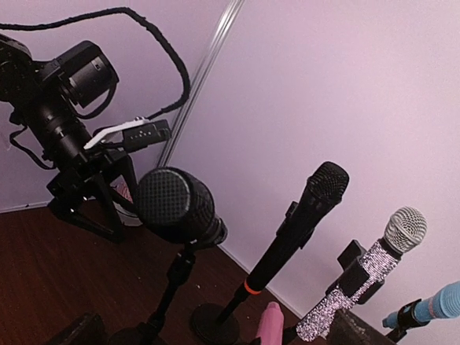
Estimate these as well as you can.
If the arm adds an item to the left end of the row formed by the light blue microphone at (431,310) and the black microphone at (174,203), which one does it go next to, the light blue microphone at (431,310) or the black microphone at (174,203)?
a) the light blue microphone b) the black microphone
b
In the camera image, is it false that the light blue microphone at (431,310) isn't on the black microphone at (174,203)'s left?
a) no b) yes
a
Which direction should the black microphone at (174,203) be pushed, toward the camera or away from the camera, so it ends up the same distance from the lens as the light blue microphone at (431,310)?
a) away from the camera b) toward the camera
a
